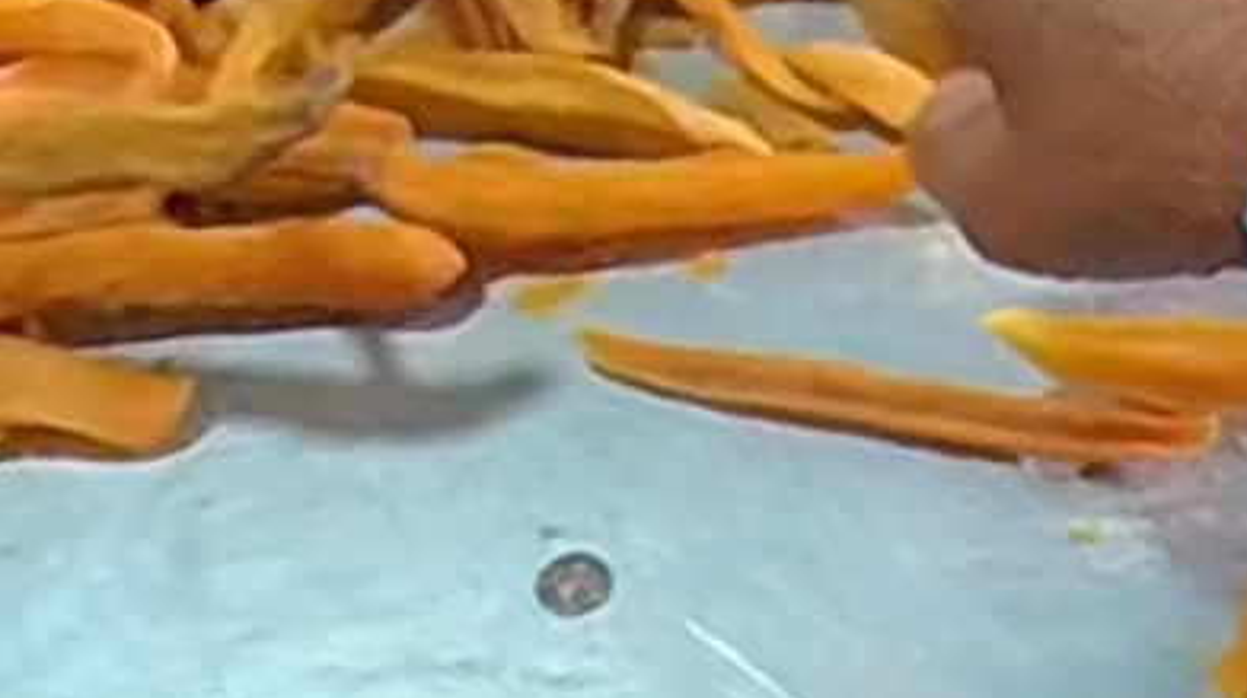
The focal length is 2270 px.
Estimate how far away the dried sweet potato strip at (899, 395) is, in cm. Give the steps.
Edge pixels: (586, 358), (1203, 447)
True size ≈ 13.0 cm
Size in the image = sqrt((1203 - 586)^2 + (447 - 358)^2) = 623 px
Depth = focal length * true size / size in the image = 2270 * 13.0 / 623 = 47.4 cm
